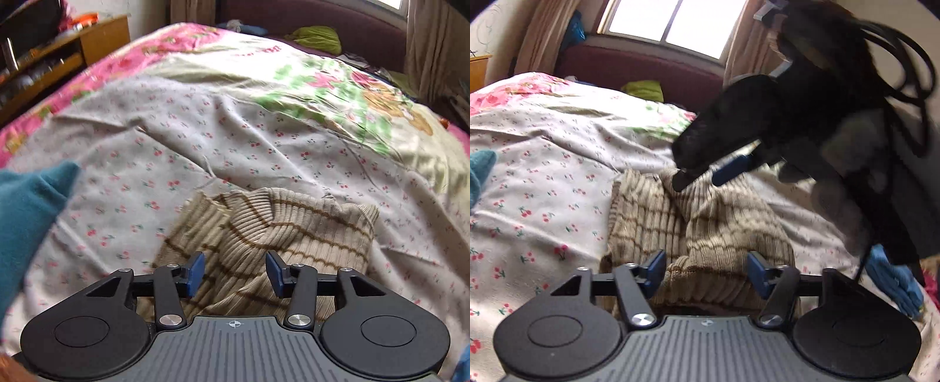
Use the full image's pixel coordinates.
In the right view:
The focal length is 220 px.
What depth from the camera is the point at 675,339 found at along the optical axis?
0.171 feet

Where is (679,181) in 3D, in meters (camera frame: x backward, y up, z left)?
(-0.182, 0.019, 0.022)

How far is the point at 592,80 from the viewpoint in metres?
1.580

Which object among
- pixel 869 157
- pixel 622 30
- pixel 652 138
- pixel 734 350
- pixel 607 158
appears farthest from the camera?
pixel 622 30

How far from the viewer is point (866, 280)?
1.065ft

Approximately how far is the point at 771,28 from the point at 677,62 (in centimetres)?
215.3

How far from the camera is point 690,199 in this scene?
0.243 meters

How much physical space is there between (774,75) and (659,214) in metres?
0.181

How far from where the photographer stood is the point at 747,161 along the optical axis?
8.16 inches

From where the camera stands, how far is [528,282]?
0.422ft

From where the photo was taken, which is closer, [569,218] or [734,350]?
[734,350]

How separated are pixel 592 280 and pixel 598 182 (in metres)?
0.239

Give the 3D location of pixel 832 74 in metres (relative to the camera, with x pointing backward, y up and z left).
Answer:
(-0.082, 0.064, -0.062)

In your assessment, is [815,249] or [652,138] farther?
[652,138]

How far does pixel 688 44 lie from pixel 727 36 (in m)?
0.436

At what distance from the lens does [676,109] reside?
97.6 cm

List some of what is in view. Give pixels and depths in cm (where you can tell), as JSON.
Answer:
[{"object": "blue cloth", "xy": [893, 279]}, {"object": "cherry-print sheet", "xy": [544, 191], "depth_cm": 20.9}, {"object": "green cloth", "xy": [644, 90], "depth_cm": 160.8}, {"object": "maroon headboard", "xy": [646, 71], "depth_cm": 168.5}]

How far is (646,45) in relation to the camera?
1.667 metres
